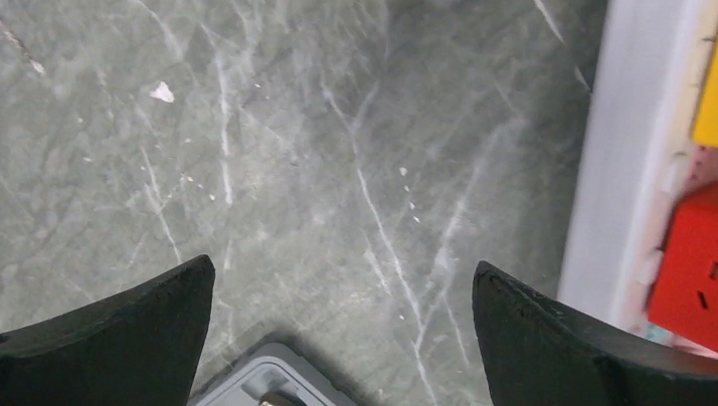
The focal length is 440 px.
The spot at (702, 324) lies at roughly 17.6 cm from the camera.
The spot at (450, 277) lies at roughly 26.2 cm from the camera.
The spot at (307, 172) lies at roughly 24.4 cm from the camera.
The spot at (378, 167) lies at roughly 24.1 cm from the camera.
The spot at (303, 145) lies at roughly 24.0 cm from the camera.
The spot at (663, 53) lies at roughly 15.2 cm from the camera.
